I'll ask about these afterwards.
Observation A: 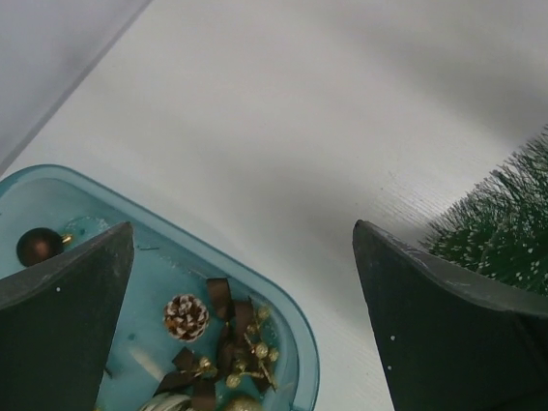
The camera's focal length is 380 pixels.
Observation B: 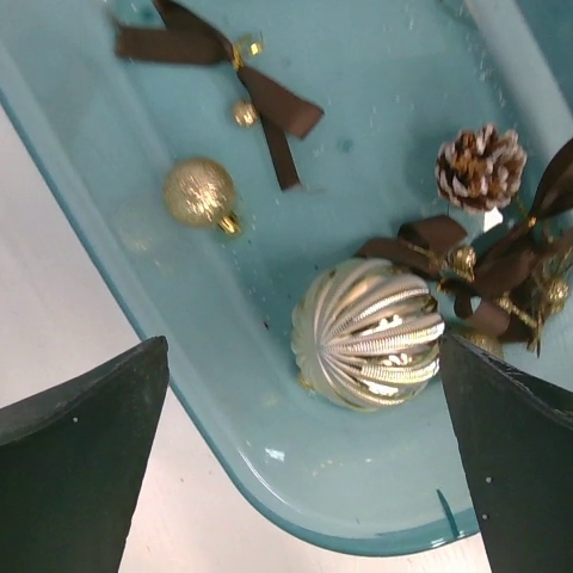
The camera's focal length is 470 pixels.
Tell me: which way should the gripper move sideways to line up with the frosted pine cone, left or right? Right.
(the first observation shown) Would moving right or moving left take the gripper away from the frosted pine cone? Right.
